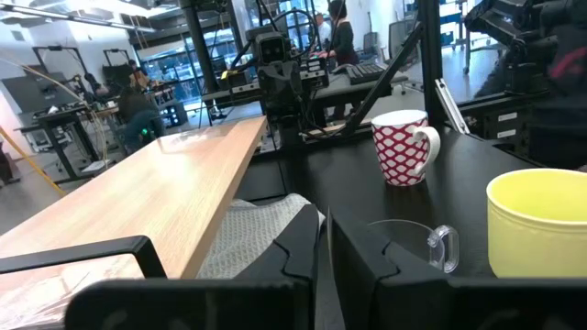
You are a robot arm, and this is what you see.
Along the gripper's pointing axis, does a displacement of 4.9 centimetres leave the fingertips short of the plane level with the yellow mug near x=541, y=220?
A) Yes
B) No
A)
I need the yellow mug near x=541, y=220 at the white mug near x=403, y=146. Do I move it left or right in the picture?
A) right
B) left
B)
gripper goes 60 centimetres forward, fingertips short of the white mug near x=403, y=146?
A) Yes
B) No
B)
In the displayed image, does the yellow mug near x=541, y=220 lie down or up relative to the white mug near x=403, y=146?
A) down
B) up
A)
